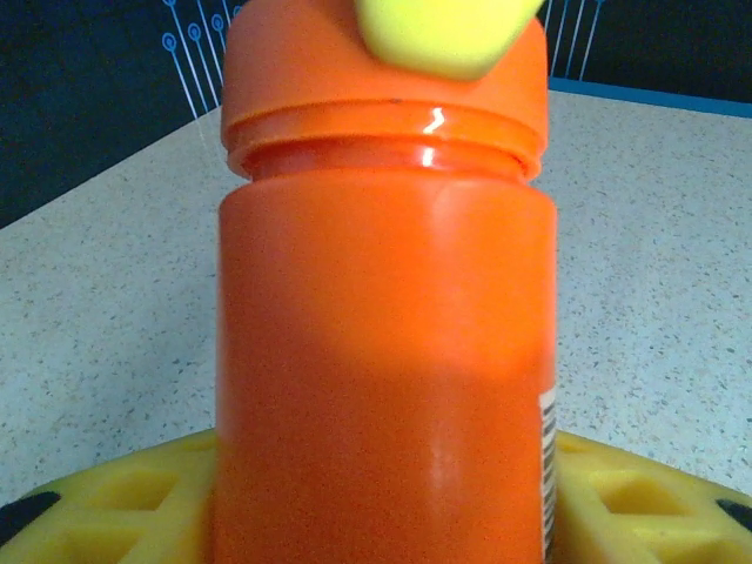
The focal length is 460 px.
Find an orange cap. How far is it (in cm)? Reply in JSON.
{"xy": [303, 79], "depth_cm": 5.2}
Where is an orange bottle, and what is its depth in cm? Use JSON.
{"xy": [384, 387], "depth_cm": 4.9}
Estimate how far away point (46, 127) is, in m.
0.409
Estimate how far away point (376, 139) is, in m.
0.053
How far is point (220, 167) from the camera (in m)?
0.458
